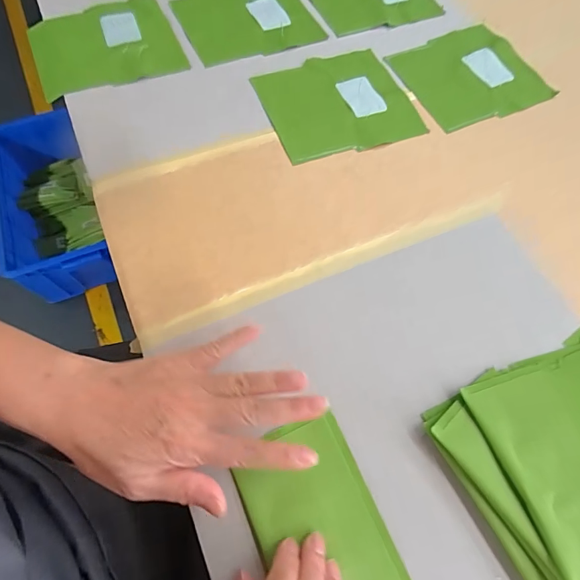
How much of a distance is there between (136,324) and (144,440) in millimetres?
115

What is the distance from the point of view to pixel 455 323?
33.9cm

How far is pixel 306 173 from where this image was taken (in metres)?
0.403

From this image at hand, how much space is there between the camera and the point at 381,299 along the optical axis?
343 mm

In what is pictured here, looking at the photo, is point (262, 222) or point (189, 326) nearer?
point (189, 326)

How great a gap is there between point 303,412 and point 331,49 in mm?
458

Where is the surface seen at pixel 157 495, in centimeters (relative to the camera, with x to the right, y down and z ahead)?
(-8.4, 13.0, 24.2)

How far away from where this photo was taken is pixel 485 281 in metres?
0.359

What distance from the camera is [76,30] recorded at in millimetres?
452

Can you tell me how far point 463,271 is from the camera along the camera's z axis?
36.1 centimetres

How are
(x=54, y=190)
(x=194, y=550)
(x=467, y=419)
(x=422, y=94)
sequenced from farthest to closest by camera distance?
(x=54, y=190)
(x=422, y=94)
(x=194, y=550)
(x=467, y=419)

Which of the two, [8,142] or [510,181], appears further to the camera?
[8,142]

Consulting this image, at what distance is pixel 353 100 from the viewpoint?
1.437ft

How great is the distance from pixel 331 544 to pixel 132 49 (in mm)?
542

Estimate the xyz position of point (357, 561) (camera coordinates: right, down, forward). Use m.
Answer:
(0.047, 0.186, 0.262)

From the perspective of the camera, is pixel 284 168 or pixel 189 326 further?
pixel 284 168

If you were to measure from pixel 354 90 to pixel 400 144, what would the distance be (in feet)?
0.289

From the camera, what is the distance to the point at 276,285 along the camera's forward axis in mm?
345

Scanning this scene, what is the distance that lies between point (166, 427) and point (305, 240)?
0.206 metres

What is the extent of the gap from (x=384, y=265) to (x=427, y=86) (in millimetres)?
256

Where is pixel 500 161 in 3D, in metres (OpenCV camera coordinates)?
(0.230, -0.140, 0.417)

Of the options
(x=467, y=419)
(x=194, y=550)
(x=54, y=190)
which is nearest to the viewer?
(x=467, y=419)

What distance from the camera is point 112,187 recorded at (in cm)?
37.8
